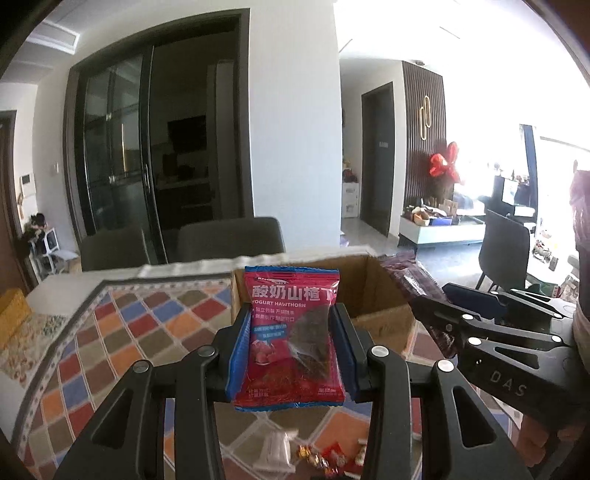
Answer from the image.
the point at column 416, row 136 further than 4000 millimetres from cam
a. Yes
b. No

b. No

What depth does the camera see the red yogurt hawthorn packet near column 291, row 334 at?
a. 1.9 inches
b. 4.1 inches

b. 4.1 inches

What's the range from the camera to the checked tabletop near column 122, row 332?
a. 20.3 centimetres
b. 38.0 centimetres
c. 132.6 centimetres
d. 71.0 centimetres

b. 38.0 centimetres

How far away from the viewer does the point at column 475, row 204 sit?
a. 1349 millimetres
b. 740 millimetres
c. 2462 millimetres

c. 2462 millimetres

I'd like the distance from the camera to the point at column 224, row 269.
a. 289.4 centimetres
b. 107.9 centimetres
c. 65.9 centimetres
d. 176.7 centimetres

c. 65.9 centimetres

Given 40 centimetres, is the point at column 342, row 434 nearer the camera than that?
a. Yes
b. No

a. Yes

